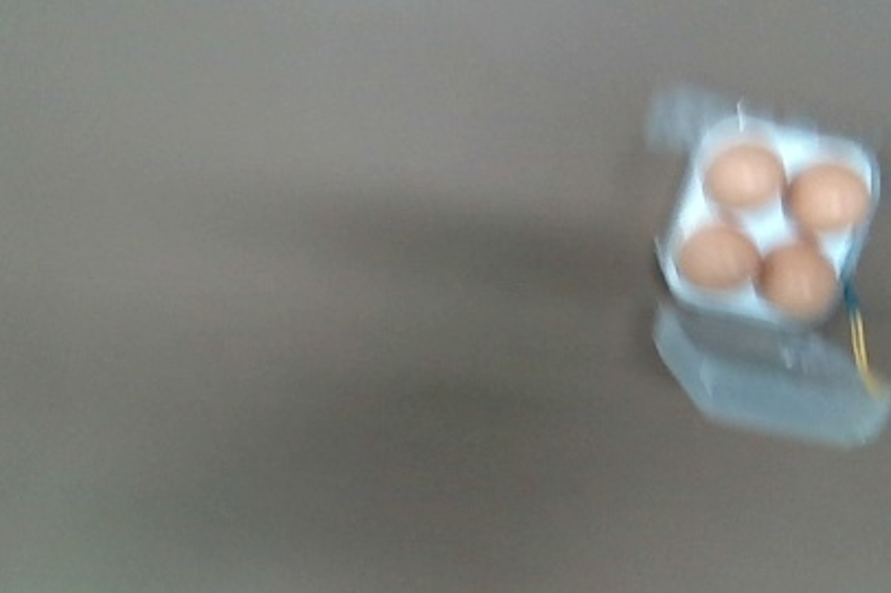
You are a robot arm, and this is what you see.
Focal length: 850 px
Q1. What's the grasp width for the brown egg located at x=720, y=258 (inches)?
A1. 1.7 inches

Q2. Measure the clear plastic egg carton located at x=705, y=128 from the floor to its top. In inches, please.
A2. 1.4 inches

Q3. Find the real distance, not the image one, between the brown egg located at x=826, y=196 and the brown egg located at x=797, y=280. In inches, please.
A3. 1.8 inches

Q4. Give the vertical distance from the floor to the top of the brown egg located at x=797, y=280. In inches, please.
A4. 1.8 inches

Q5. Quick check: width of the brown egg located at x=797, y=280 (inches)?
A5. 1.6 inches

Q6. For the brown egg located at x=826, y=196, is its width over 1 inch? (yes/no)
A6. yes

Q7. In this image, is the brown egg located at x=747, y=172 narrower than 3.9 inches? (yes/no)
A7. yes

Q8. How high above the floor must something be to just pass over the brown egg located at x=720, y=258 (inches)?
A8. 1.7 inches

